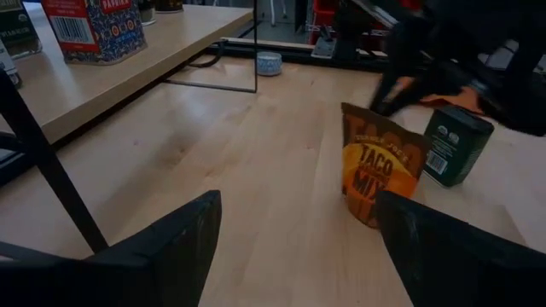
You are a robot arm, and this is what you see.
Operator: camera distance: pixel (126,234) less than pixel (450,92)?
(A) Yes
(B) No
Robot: (B) No
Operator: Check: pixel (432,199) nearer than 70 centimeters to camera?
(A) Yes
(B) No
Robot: (A) Yes
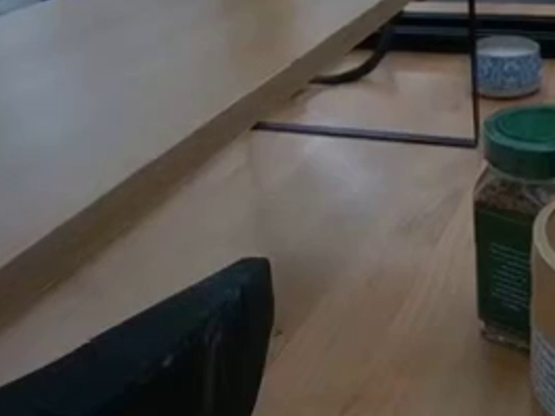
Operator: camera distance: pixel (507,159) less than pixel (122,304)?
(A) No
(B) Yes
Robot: (B) Yes
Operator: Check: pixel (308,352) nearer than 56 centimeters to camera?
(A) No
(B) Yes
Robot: (B) Yes
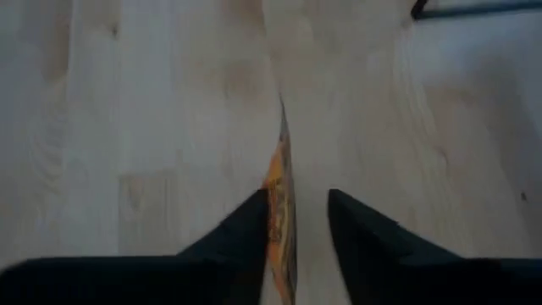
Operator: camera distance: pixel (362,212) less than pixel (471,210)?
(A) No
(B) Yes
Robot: (B) Yes
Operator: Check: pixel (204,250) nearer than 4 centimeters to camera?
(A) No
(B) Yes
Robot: (A) No
